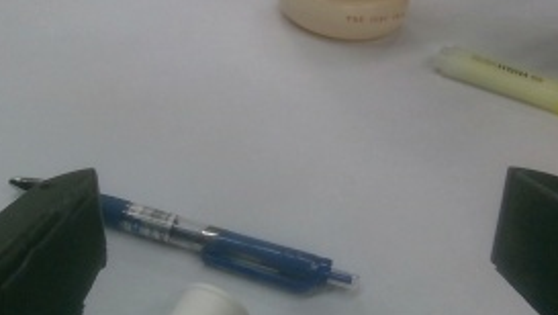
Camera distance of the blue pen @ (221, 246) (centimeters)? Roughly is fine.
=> 17 centimeters.
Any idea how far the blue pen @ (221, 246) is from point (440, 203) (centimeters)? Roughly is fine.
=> 11 centimeters.
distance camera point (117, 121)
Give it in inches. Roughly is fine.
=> 9 inches.
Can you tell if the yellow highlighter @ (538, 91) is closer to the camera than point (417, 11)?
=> Yes.
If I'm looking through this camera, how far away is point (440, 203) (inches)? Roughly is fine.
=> 9 inches.
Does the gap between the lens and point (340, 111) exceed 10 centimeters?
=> Yes.
